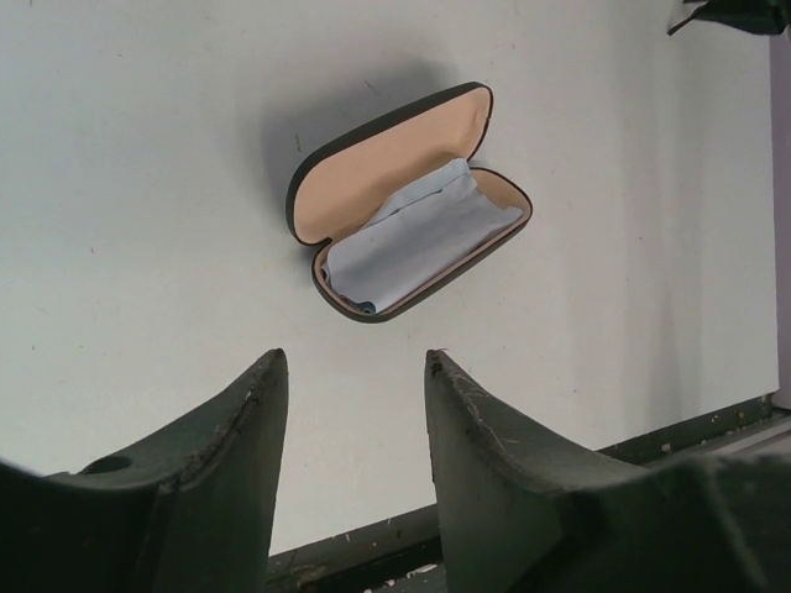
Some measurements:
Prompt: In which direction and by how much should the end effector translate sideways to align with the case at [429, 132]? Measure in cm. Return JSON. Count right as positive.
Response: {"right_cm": 4.5}

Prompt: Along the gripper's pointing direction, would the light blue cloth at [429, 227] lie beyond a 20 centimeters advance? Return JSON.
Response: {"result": false}

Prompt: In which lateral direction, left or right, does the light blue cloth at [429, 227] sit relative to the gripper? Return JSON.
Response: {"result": "right"}

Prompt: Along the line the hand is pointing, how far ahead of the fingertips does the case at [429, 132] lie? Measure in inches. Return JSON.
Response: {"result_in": 8.1}

